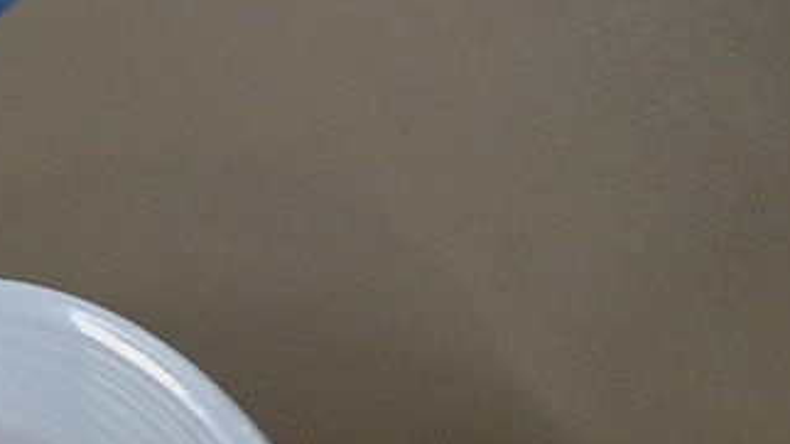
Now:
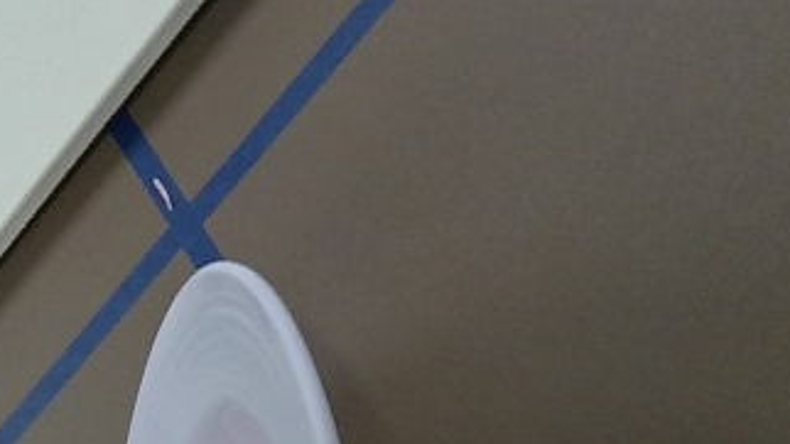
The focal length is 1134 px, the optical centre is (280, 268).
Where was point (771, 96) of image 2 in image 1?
[381, 134]
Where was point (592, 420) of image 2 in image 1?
hidden
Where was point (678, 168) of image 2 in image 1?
[288, 193]
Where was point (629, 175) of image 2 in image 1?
[242, 194]
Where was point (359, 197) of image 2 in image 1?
out of view
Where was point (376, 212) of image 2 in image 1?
out of view
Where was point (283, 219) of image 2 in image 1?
out of view
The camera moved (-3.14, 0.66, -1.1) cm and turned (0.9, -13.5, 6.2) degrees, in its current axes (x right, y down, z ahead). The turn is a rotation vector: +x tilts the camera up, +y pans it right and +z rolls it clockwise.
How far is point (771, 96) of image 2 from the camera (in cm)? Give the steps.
In image 1: (381, 134)
Lens distortion: small
With the camera's turn undone = (381, 134) rotated by (-0.9, 13.5, -6.2) degrees = (645, 120)
Disparity in x = 645 - 771 = -126 px
Pixels from centre = 645 - 280 = 365 px
Depth = (focal length * move right - pixels from centre * move ahead) / disparity = (1134 * (-3.14) - 365 * (-1.1)) / (-126) = (-3560.76 - (-401.5)) / (-126) = -3159.26 / (-126) = 25.1 cm
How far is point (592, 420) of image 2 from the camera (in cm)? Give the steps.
In image 1: hidden, so can't triangulate
Estimated depth ~ 25.9 cm
